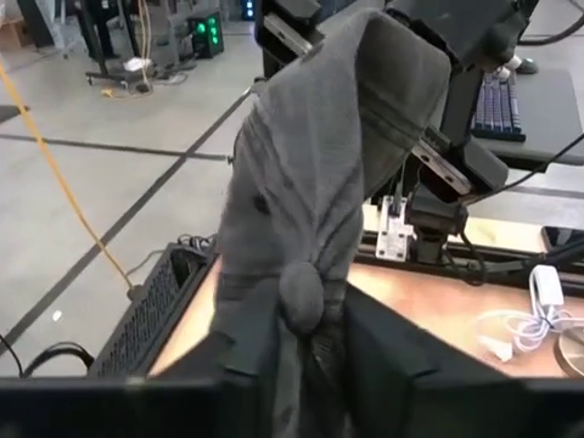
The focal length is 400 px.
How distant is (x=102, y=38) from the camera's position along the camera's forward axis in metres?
4.140

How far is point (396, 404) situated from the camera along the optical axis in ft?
0.215

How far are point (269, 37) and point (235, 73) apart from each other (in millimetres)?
4435

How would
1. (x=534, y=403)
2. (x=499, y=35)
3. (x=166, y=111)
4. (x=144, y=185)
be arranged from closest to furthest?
(x=534, y=403), (x=499, y=35), (x=144, y=185), (x=166, y=111)

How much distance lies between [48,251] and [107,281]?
48.2cm

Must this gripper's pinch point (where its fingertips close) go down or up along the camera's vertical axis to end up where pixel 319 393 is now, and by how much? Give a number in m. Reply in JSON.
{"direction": "down", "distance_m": 0.023}

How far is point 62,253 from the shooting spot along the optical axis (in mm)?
2032

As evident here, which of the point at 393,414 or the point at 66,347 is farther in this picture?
the point at 66,347

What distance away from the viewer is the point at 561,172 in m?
2.461

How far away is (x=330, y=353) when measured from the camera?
9.7 cm

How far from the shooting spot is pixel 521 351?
0.555 m

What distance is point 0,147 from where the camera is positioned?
303.1cm

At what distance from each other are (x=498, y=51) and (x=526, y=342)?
502mm

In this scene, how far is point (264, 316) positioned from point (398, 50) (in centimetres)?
10.7

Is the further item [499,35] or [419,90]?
[499,35]

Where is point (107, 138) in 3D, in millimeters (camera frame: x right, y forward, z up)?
(-1536, 3175, 674)

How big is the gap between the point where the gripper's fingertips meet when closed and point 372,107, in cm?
7.6

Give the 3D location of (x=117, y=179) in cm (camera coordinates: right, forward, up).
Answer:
(-121.5, 265.8, 27.5)

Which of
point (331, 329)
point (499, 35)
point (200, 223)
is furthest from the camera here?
point (200, 223)

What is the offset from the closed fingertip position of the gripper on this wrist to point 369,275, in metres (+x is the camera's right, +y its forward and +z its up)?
(0.128, 0.573, -0.077)

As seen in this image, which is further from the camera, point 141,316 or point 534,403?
point 141,316

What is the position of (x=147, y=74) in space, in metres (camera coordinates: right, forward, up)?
(-1.581, 4.211, 1.578)

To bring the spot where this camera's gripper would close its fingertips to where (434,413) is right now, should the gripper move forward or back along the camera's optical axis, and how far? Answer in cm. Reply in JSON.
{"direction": "back", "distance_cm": 5.6}

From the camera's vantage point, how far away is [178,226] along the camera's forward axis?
221.5 cm

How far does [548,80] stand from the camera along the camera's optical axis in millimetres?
1194

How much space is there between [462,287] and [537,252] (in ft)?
0.510

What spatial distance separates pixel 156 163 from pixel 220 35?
2.888 meters
